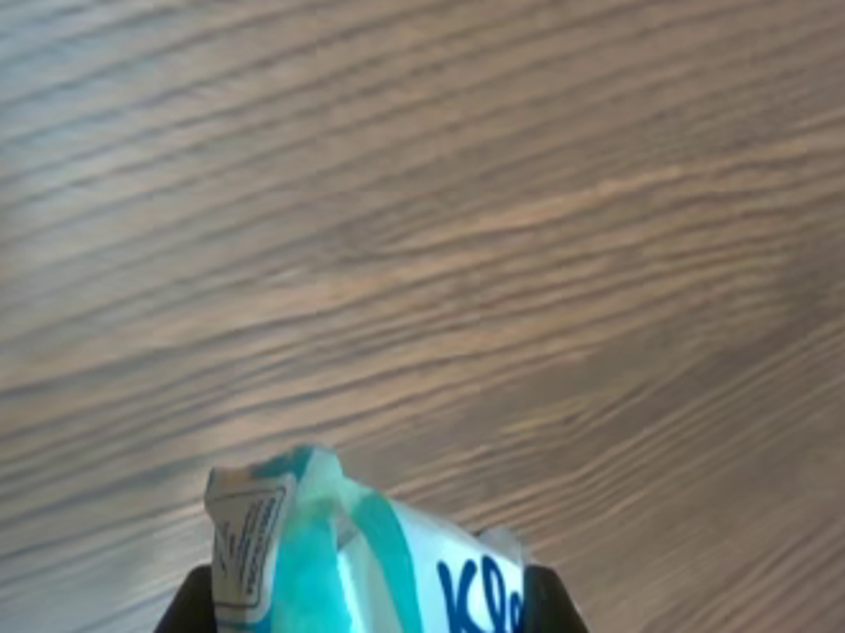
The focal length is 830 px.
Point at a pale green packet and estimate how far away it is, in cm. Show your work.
Position in the image: (363, 595)
Opposite edges: (215, 615), (519, 615)
Apparent size = 519 - 215 = 304 px
True size ~ 2.9 cm
Depth = focal length * true size / apparent size = 830 * 2.9 / 304 = 7.9 cm
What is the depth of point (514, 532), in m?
0.274
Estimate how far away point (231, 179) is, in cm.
21.9
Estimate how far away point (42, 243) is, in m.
0.201
